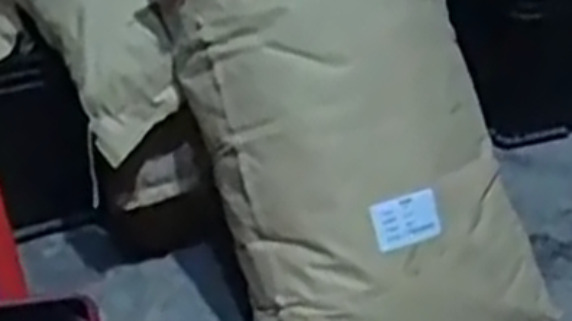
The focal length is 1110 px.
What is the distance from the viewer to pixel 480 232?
5.012 feet

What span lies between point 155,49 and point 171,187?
24.2cm

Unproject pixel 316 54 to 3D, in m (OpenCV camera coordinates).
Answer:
(0.038, -0.133, 1.389)

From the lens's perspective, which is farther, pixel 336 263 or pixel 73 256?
pixel 73 256

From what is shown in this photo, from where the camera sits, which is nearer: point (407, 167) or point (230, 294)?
point (407, 167)

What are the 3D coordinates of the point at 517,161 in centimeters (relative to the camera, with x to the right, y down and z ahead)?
(42.6, 0.1, 202.9)

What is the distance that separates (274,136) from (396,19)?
0.727ft

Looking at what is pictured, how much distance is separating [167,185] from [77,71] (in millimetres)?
235

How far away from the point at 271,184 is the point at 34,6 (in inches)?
19.90

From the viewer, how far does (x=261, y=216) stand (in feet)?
4.716

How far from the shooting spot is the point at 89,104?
5.075 ft

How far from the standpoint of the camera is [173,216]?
1733mm

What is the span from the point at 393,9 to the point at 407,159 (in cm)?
19.7

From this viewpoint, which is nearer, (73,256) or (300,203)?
(300,203)

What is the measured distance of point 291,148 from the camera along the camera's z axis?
4.652 feet

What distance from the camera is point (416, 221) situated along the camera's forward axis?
141.9 cm

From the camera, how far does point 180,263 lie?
1.766 metres

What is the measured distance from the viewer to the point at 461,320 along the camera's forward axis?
4.960 feet

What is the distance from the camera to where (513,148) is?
204.8cm

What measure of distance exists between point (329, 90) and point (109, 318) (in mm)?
608

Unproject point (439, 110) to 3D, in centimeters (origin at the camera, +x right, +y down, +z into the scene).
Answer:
(20.5, -6.7, 148.0)
